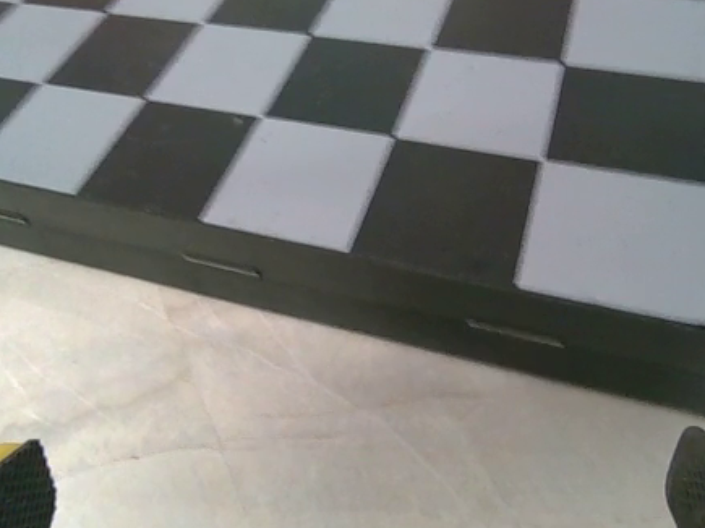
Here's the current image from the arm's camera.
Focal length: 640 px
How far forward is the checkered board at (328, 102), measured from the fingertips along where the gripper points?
about 0.116 metres
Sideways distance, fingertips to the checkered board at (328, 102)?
left 0.009 metres
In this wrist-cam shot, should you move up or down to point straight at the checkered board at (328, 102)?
up
